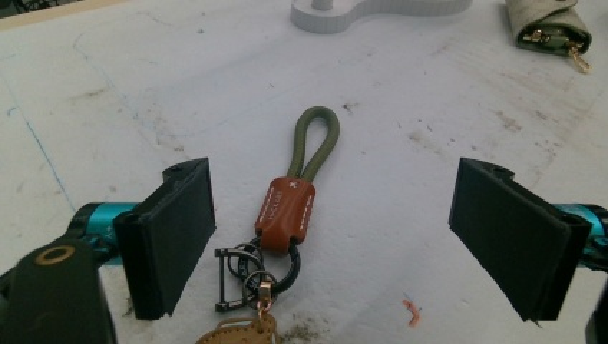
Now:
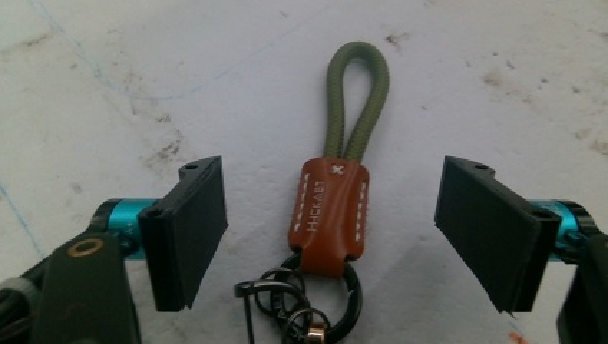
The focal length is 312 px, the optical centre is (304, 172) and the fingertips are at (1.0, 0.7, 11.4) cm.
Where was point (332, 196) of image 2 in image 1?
[287, 200]
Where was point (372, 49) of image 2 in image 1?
[329, 111]
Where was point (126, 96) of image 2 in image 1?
[154, 132]
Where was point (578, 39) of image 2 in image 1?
[480, 114]
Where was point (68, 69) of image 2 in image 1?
[115, 112]
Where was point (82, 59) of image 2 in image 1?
[126, 106]
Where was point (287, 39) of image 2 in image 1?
[272, 102]
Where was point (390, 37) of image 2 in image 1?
[346, 105]
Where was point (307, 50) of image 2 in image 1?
[285, 110]
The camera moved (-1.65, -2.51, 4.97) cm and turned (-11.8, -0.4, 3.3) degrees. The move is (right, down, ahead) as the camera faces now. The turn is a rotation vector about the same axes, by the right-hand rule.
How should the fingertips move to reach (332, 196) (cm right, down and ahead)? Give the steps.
In image 1: (287, 200)
Lens distortion: small
Without the rotation = (287, 200) rotated by (11.8, 0.4, -3.3) degrees = (289, 136)
Shift in y = 136 − 196 = -60 px
Pixels from centre = 136 − 172 = -36 px
Depth = (focal length × move down − pixels from centre × move ahead) / shift = (312 × (-2.51) − (-36) × 4.97) / (-60) = (-783.12 − (-178.92)) / (-60) = -604.2 / (-60) = 10.1 cm
Right of the camera = (x − centre x) × depth / focal length = (332 − 304) × 10.1 / 312 = 0.9 cm
Down from the camera = (y − centre y) × depth / focal length = (196 − 172) × 10.1 / 312 = 0.8 cm
From the fingertips = (right, down, depth) − fingertips = (0.9, 0.8, 10.1) − (1.0, 0.7, 11.4) = (-0.1, 0.1, -1.3) cm
Between the fingers? yes
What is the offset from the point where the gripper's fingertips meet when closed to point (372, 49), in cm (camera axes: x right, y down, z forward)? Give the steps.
In image 1: (329, 111)
Lens distortion: small
Without the rotation = (329, 111) rotated by (11.8, 0.4, -3.3) degrees = (327, 39)
Shift in x = 327 − 372 = -45 px
Pixels from centre = 327 − 304 = 23 px
Depth = (focal length × move right − pixels from centre × move ahead) / shift = (312 × (-1.65) − 23 × 4.97) / (-45) = (-514.8 − 114.31) / (-45) = -629.11 / (-45) = 14.0 cm
Right of the camera = (x − centre x) × depth / focal length = (372 − 304) × 14.0 / 312 = 3.1 cm
Down from the camera = (y − centre y) × depth / focal length = (49 − 172) × 14.0 / 312 = -5.5 cm
From the fingertips = (right, down, depth) − fingertips = (3.1, -5.5, 14.0) − (1.0, 0.7, 11.4) = (2.1, -6.2, 2.6) cm
Between the fingers? no
